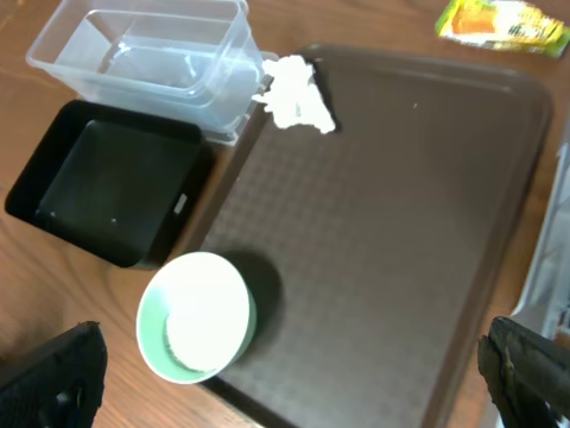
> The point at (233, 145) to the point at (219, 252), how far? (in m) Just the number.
0.134
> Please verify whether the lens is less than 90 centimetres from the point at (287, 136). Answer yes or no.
Yes.
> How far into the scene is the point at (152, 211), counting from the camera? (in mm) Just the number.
482
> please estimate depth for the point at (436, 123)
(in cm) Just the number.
40.2
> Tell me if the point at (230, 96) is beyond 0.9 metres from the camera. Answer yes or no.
No.
